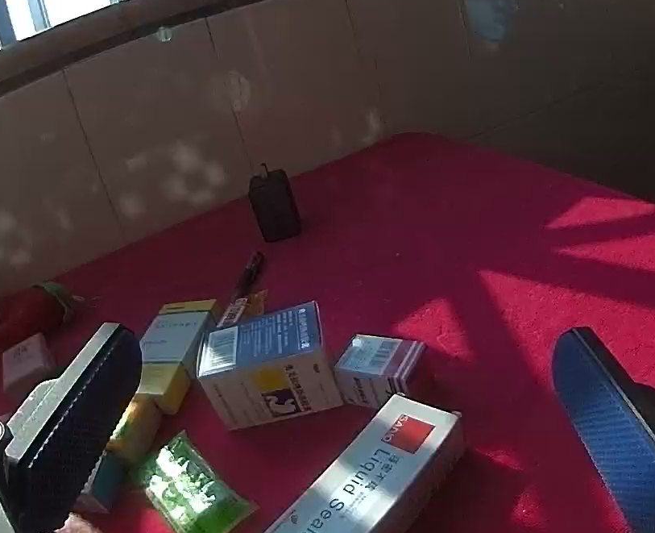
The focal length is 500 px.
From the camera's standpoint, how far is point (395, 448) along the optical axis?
23.9 centimetres

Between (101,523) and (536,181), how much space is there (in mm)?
500

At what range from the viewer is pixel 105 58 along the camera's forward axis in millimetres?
526

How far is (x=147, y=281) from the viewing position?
0.536 metres

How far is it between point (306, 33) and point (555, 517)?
60.6 cm

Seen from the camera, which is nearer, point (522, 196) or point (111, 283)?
point (522, 196)

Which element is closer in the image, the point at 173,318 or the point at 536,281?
the point at 536,281

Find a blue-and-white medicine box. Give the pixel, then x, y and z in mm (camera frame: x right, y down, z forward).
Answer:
(267, 367), at (-37, 62, 297)

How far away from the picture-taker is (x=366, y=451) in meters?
0.242

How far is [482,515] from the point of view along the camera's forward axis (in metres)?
0.222

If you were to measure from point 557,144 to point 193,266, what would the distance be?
0.701 m

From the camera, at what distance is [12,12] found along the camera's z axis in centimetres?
59.2

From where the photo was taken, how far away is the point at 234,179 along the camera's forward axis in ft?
2.134

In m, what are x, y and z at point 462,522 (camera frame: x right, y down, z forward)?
(0.066, 0.132, 0.222)

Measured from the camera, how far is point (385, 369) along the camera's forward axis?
0.288 metres

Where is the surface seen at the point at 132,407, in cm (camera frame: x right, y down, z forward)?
(-13.7, 10.3, 32.3)

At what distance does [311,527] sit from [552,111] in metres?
0.840
